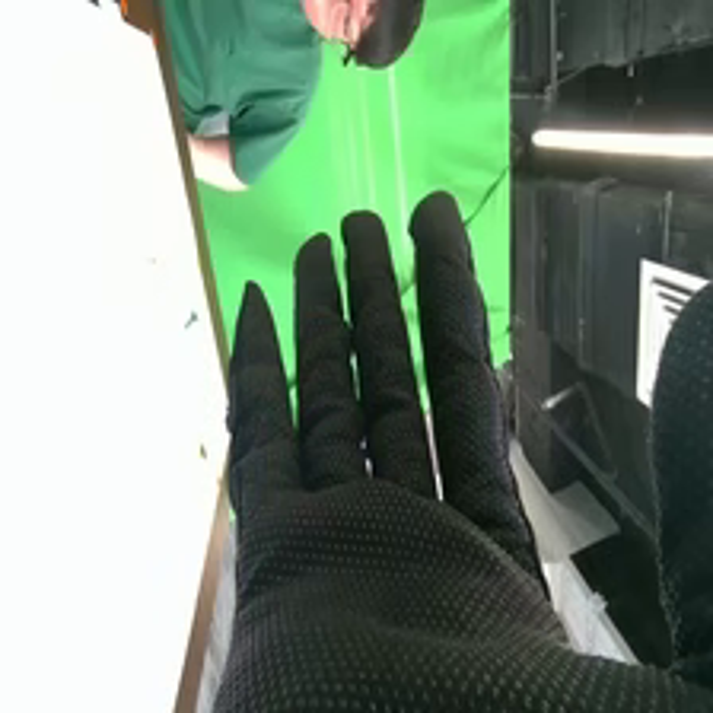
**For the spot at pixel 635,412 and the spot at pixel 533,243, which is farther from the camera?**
Farther: the spot at pixel 533,243

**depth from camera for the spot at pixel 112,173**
Its depth is about 0.28 meters.

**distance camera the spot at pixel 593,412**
Roughly 2.34 meters from the viewpoint.

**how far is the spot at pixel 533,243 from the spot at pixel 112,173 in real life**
About 2.66 meters apart.

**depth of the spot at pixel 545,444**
About 2.75 meters from the camera.

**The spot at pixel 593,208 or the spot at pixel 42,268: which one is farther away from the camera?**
Farther: the spot at pixel 593,208

